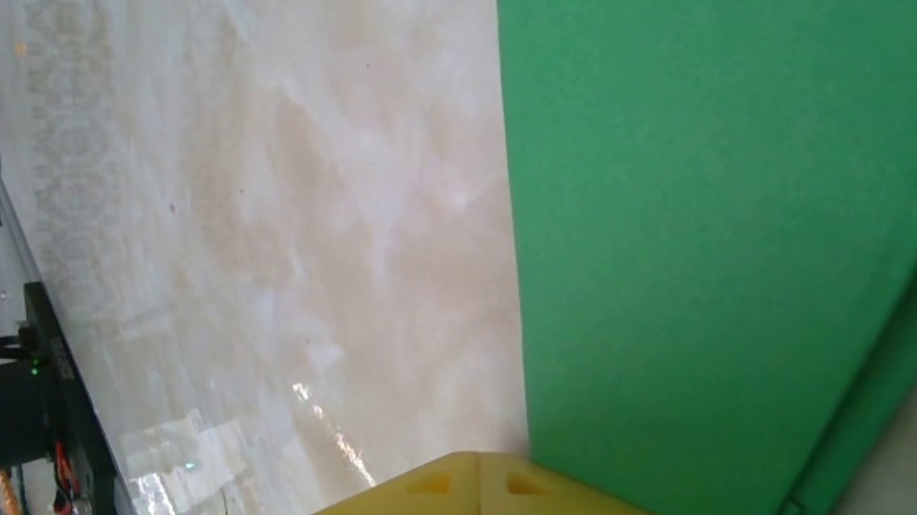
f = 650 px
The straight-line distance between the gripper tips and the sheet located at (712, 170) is 57 mm.
